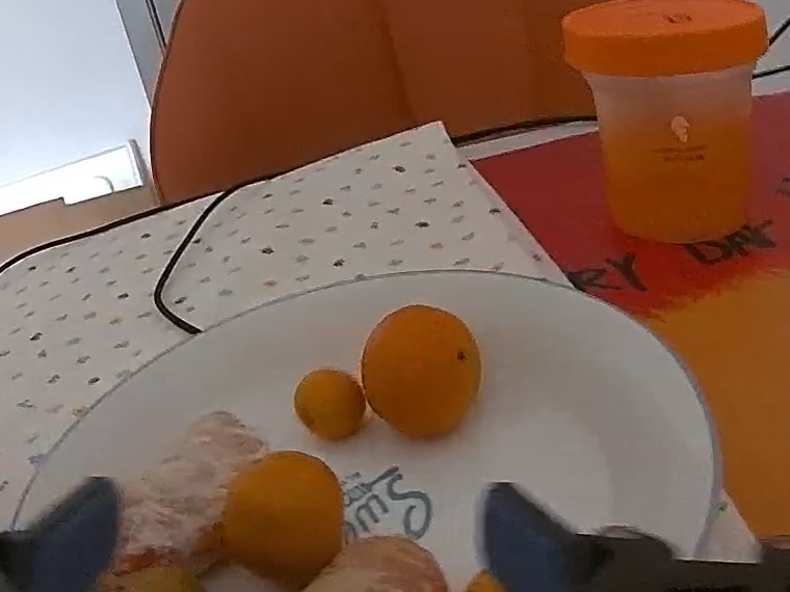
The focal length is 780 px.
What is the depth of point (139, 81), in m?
1.62
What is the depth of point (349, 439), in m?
0.26
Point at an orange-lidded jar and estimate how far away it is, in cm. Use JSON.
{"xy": [664, 63], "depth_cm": 28.6}
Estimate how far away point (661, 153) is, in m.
0.31
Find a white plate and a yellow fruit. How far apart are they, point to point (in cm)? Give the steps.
White plate: at (588, 415), depth ≈ 22.0 cm
Yellow fruit: at (283, 509), depth ≈ 19.9 cm
Offset across the image ≈ 9.3 cm
Depth offset = 22.0 - 19.9 = 2.1 cm
Total distance = √(offset across the image² + depth offset²) = √(9.3² + 2.1²) = 9.5 cm
